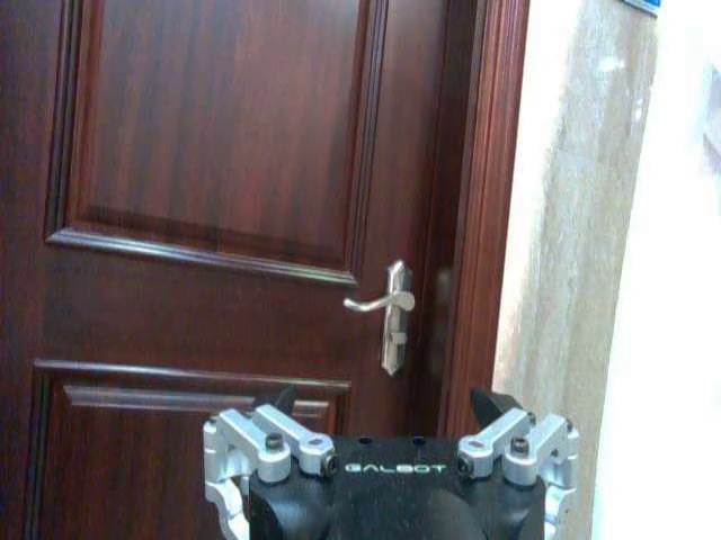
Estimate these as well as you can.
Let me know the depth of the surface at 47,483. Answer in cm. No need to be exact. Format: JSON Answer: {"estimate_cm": 48}
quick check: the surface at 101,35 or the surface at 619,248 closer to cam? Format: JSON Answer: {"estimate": "surface at 101,35"}
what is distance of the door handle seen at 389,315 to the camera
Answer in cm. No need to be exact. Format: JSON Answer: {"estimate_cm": 59}
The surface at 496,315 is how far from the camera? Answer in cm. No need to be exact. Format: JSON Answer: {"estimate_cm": 54}
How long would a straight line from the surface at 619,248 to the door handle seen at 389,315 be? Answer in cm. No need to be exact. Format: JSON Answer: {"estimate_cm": 40}
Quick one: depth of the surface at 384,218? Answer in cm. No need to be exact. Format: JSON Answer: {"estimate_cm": 59}
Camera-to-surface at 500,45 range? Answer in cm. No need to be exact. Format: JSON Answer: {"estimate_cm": 53}
